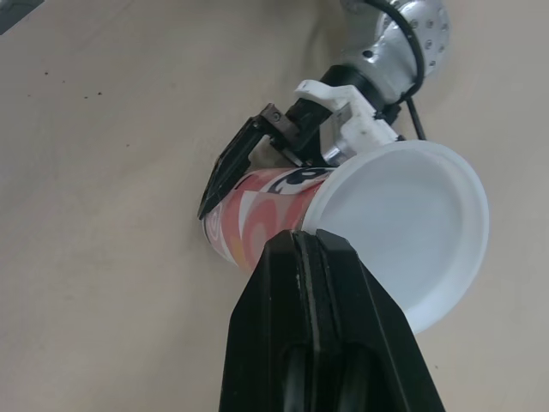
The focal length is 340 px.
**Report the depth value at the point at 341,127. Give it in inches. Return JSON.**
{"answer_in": 7.3}

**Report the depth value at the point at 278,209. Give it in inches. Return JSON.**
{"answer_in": 4.8}

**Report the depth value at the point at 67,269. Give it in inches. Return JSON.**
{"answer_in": 9.4}

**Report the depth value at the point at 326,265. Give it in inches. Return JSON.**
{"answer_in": 2.8}

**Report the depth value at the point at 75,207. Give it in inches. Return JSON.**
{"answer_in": 9.3}

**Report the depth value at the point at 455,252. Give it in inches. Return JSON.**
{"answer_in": 4.7}

